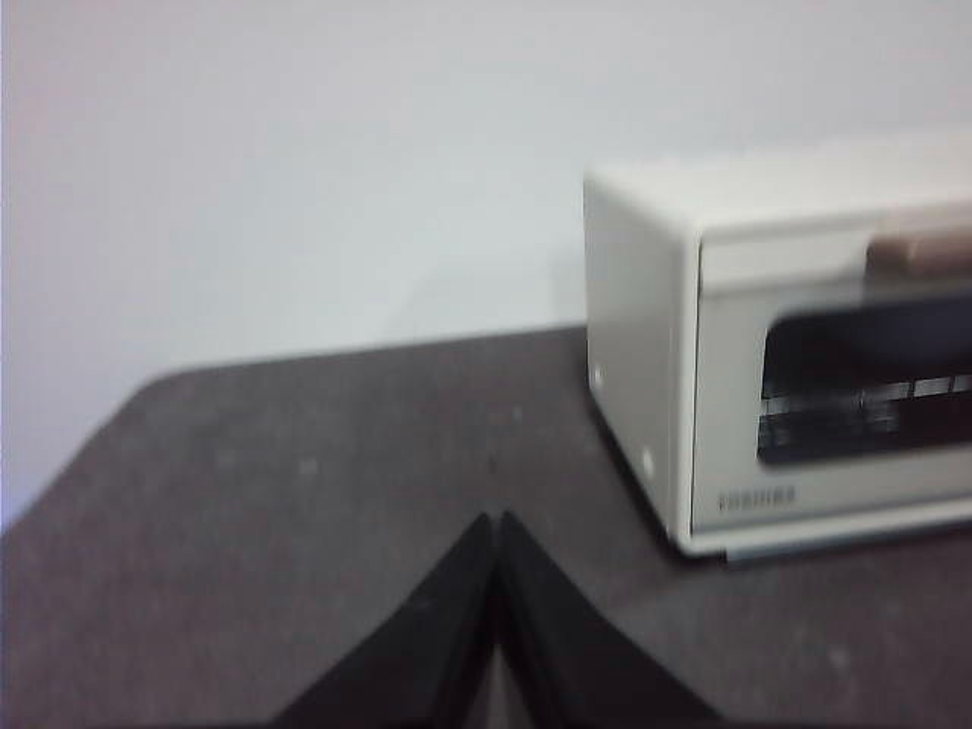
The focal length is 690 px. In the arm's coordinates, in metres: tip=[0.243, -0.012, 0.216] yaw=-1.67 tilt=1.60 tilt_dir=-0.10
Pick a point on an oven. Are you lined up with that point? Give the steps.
Oven: at (790, 342)
Going straight down, the gripper lands: below the image
Offset right in the image ≈ 0.132 m
Offset up in the image ≈ 0.203 m
Image right, in the arm's axes = (cos(yaw), sin(yaw)) = (cos(-1.67), sin(-1.67)) = (-0.099, -0.995)
Image up, in the arm's axes = (-sin(yaw), cos(yaw)) = (0.995, -0.099)
Move = offset right × image right + offset up × image up = 0.132 × (-0.099, -0.995) + 0.203 × (0.995, -0.099) = (0.189, -0.151) m
New position = tip + move = (0.243, -0.012) + (0.189, -0.151) = (0.432, -0.163) m
Length of the move = √(0.189² + (-0.151)²) = 0.242 m
Lined up (within 0.02 m)? 0.242 ≥ 0.02, so no
